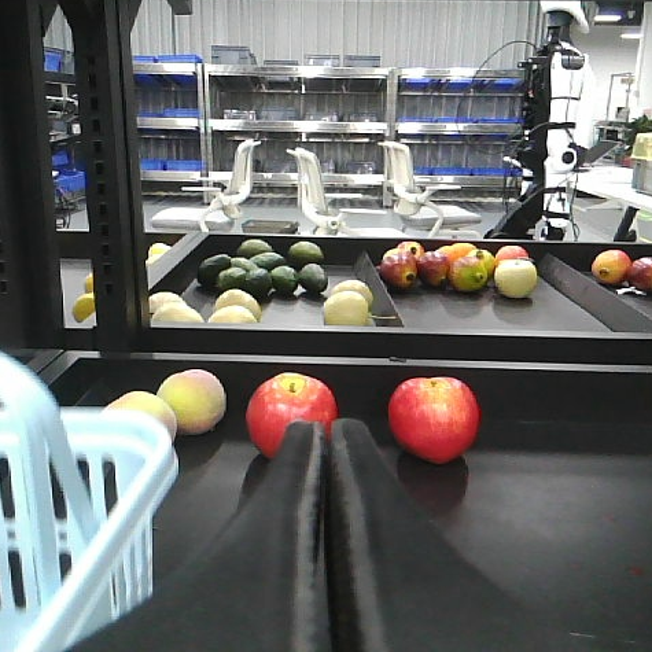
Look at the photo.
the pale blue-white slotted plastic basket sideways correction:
18 cm left
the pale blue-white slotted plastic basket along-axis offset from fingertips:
23 cm
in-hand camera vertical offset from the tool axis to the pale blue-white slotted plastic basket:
22 cm down
